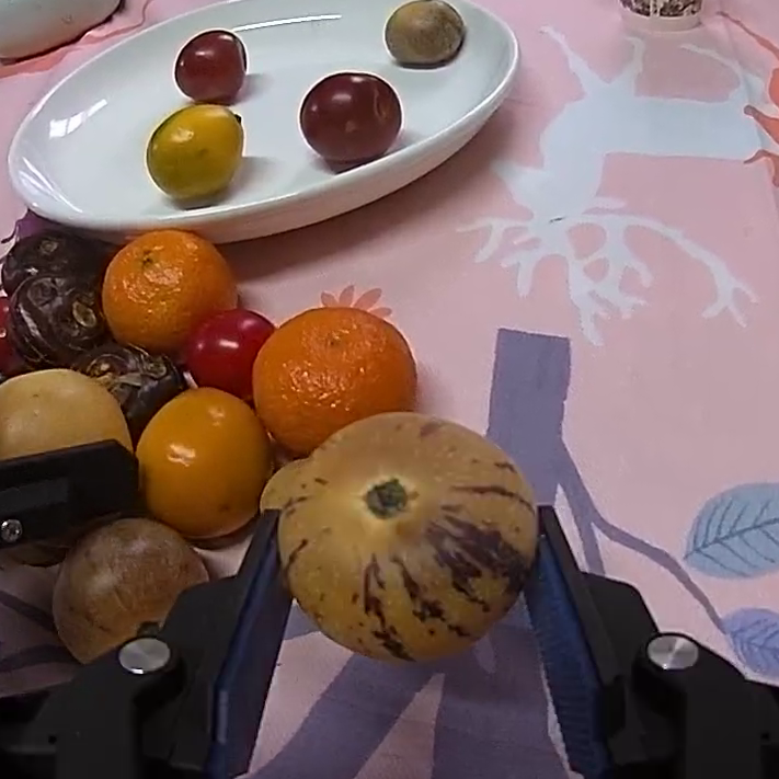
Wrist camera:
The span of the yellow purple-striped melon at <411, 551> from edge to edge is 40 mm.
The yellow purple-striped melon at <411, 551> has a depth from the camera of 93 mm.
